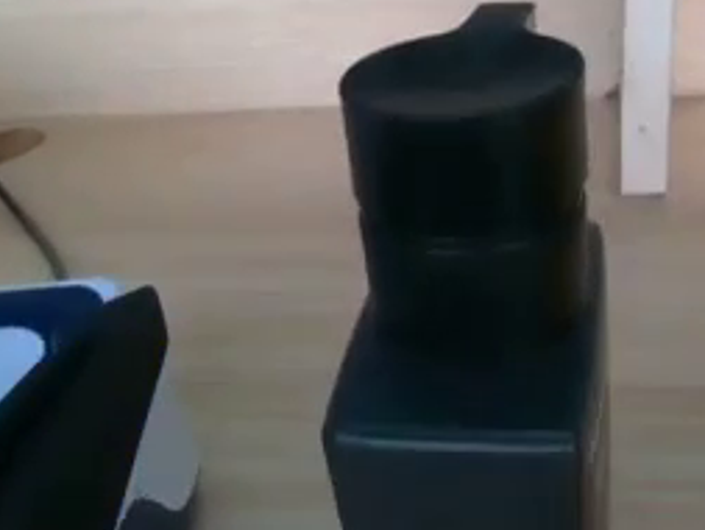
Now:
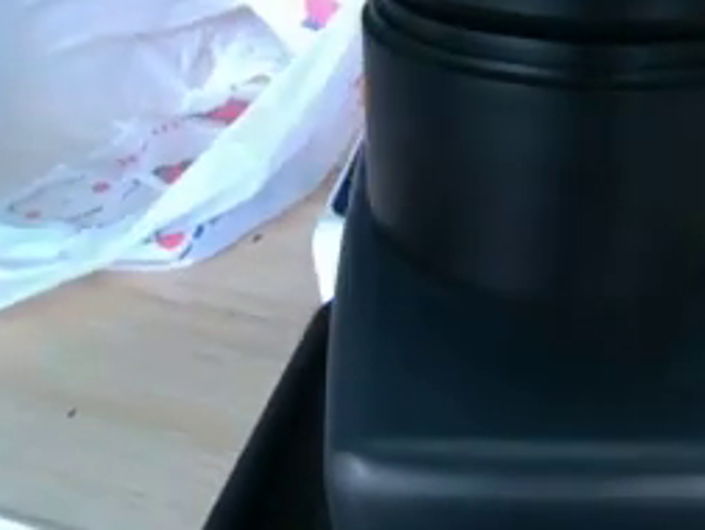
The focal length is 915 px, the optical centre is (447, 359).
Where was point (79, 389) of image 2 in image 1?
out of view
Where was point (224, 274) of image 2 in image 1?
out of view
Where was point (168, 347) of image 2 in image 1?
out of view
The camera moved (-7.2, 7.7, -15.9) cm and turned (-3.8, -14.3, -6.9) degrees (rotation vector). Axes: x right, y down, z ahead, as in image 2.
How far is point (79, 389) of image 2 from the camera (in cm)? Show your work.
Same point in image 1: out of view, so can't triangulate
Estimated depth ≈ 39.2 cm
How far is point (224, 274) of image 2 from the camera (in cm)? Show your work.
Same point in image 1: out of view, so can't triangulate
Estimated depth ≈ 44.9 cm
